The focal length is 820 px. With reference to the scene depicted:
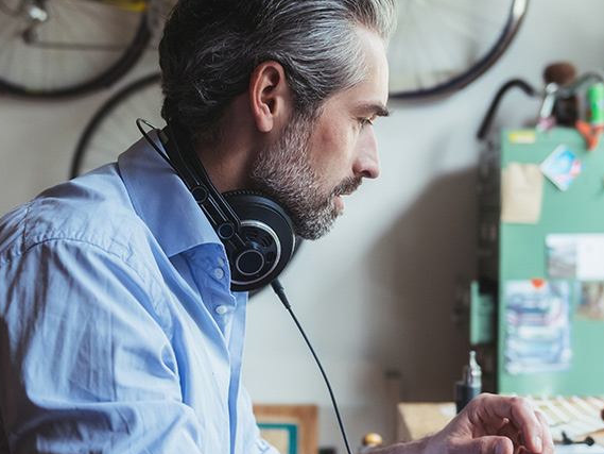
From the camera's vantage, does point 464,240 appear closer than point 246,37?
No

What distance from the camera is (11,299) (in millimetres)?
746

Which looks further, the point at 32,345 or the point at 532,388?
the point at 532,388

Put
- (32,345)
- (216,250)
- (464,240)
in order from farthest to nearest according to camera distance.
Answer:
(464,240), (216,250), (32,345)

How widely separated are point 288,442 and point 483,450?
4.90ft

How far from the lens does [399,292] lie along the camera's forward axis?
2516 mm

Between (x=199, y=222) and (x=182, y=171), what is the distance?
0.30ft

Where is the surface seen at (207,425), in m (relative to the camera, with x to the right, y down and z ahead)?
(-0.11, 0.22, 0.90)

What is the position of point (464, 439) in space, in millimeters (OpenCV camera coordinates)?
(225, 294, 1118)

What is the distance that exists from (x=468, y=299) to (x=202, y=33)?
1.44 metres

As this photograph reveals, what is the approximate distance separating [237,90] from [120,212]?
0.88 feet

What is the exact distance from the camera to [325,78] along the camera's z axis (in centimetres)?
104

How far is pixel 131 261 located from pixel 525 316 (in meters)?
1.46

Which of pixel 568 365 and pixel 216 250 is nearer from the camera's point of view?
pixel 216 250

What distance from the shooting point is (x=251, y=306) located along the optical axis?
2534 millimetres

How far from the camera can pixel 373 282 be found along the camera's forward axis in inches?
99.1

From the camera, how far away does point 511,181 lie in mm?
2033

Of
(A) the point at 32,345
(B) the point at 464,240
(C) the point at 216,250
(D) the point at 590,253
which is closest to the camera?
(A) the point at 32,345

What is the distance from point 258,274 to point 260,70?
254mm

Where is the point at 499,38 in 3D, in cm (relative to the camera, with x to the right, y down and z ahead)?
(59, -56, 246)

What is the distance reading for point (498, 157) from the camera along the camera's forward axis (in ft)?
6.88

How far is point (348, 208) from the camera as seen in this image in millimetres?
2505

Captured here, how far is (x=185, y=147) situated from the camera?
40.4 inches
